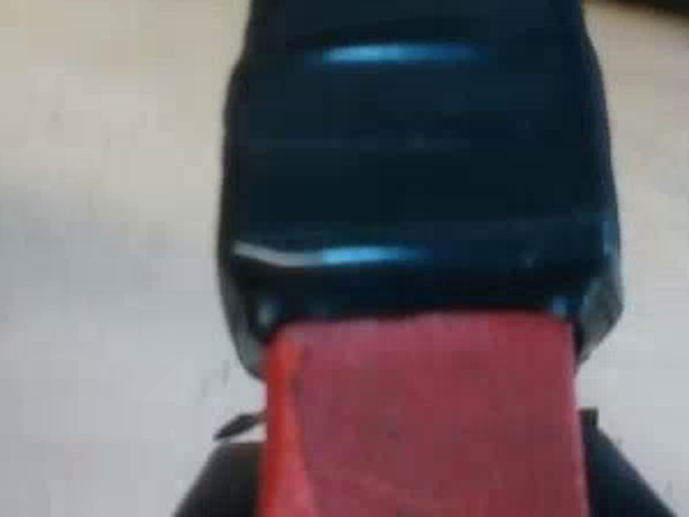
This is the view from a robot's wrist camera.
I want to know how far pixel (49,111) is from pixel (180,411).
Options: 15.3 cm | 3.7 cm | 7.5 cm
7.5 cm
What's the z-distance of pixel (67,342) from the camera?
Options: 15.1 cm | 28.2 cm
28.2 cm
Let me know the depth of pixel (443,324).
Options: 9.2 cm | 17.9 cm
9.2 cm
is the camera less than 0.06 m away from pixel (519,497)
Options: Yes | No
No
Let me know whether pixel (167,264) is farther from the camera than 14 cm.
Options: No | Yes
Yes
